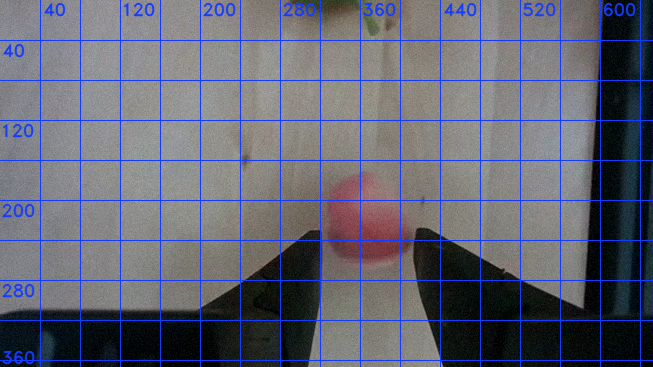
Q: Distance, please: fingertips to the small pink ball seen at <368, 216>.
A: It's 0.4 in.
